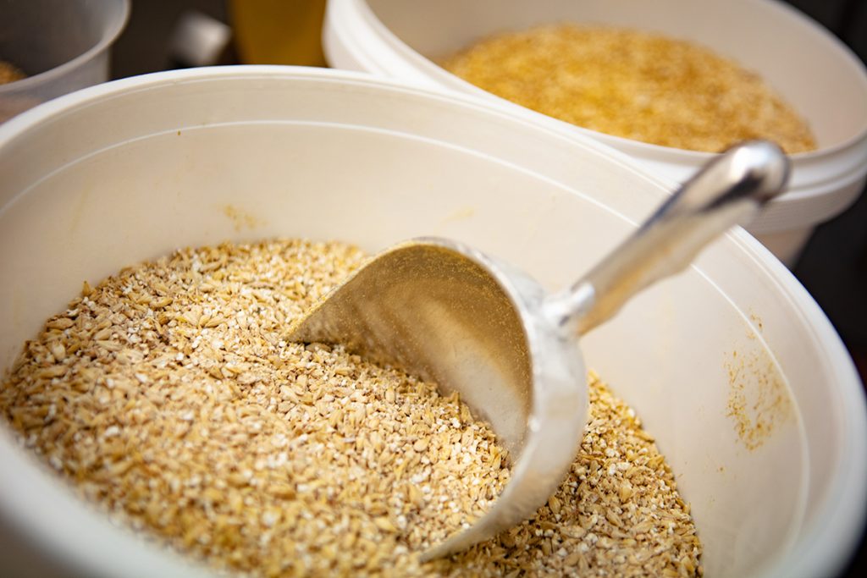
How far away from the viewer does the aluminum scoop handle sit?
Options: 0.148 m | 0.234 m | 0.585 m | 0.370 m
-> 0.370 m
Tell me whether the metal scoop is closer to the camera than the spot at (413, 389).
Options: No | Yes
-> Yes
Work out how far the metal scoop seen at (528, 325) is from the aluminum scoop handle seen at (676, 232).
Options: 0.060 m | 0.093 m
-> 0.060 m
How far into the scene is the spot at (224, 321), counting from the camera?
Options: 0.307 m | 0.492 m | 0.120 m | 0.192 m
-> 0.492 m
